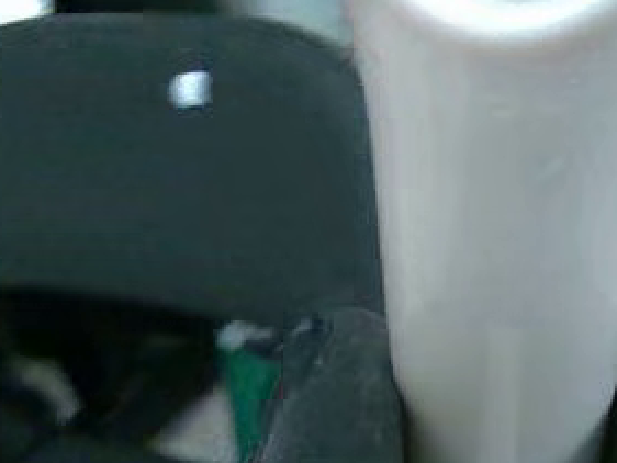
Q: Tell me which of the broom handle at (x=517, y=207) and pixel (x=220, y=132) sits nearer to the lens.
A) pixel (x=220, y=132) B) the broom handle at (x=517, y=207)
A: B
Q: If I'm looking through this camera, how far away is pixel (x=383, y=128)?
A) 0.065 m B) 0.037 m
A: A
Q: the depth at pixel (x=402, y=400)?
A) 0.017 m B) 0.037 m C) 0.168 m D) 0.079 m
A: D
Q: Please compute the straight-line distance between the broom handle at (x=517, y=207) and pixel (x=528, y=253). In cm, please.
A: 0.4 cm
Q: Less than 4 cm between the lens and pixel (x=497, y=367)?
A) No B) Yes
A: A
